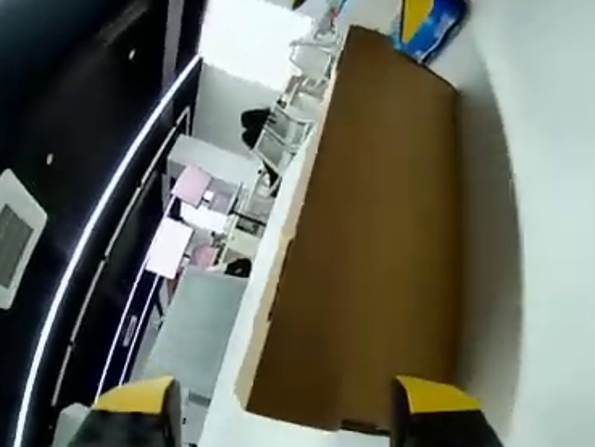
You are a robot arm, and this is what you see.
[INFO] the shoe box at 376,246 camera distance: 0.179m.
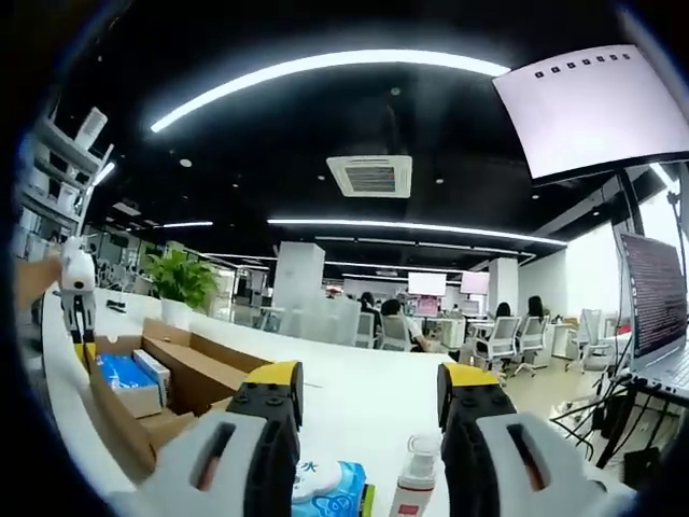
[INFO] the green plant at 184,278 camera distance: 0.689m.
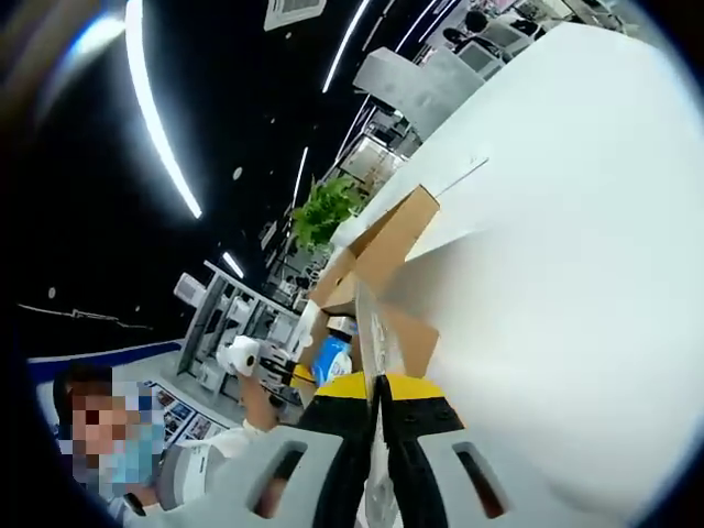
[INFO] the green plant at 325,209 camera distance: 0.898m.
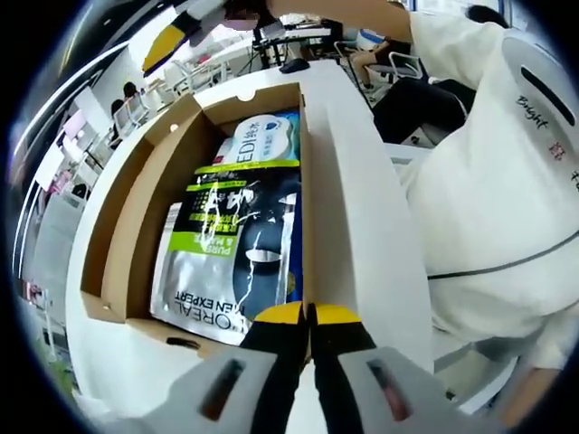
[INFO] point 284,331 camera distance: 0.076m.
